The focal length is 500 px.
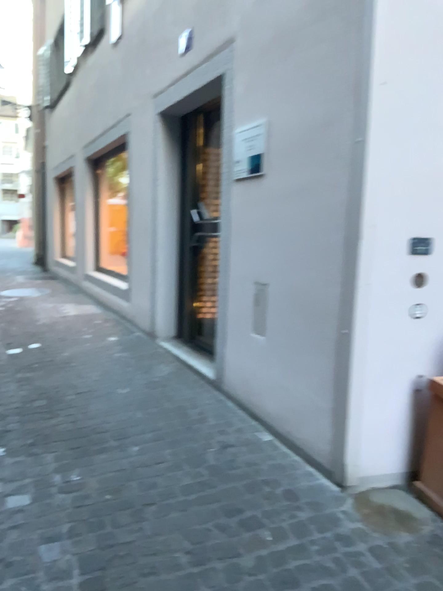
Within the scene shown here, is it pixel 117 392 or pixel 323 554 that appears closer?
pixel 323 554

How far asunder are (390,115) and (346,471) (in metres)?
1.57

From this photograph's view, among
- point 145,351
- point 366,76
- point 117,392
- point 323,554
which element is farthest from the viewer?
point 145,351

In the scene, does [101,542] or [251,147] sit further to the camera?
[251,147]

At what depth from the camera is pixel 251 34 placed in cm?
291

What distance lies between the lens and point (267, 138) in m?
2.80

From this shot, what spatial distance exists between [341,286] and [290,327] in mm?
466

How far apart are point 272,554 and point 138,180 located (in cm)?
383

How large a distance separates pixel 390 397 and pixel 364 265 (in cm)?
62

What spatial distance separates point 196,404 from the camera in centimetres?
318

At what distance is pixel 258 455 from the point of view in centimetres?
254

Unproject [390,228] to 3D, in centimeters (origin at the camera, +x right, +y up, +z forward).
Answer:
(73, 26, 215)

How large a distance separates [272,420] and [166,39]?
3322mm

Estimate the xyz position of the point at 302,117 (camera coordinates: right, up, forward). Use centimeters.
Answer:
(41, 86, 248)

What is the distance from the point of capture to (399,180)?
213cm

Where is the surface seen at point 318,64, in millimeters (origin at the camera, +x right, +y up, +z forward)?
(464, 1064, 2352)

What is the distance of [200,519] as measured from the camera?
79.0 inches

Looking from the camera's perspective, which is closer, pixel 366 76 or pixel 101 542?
pixel 101 542

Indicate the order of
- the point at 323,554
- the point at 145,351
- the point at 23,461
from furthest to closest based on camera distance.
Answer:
the point at 145,351 > the point at 23,461 > the point at 323,554

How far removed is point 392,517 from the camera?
2061mm

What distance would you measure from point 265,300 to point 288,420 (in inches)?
26.7

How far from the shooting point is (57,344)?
178 inches

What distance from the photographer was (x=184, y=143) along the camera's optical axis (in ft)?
14.4
